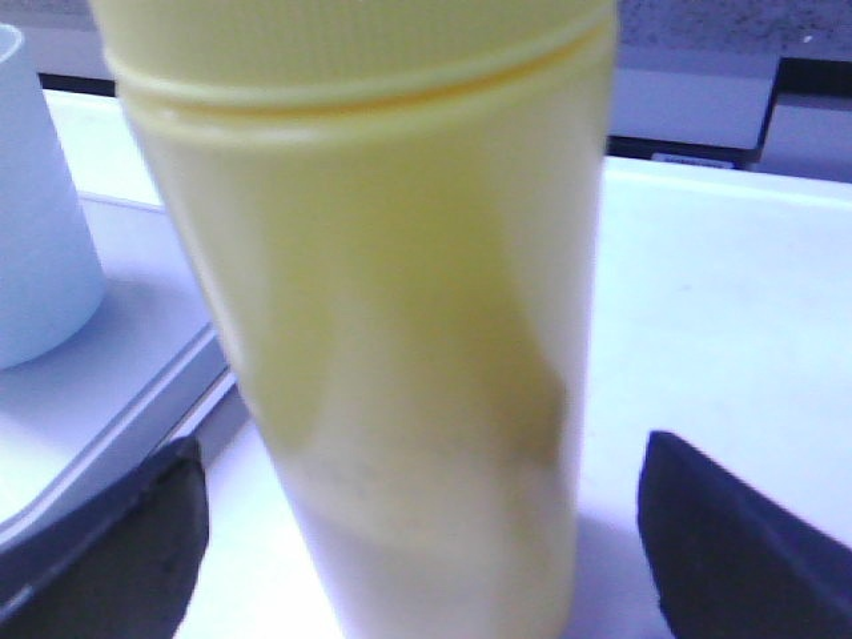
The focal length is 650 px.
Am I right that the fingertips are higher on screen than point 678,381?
no
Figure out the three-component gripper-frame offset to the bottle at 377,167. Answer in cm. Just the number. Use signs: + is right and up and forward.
-1, 6, -3
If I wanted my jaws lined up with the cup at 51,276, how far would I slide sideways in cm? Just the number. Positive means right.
-11
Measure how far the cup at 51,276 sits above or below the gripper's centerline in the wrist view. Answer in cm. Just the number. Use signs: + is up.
1
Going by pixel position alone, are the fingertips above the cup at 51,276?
no
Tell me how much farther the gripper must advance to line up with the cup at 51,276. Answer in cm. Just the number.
9
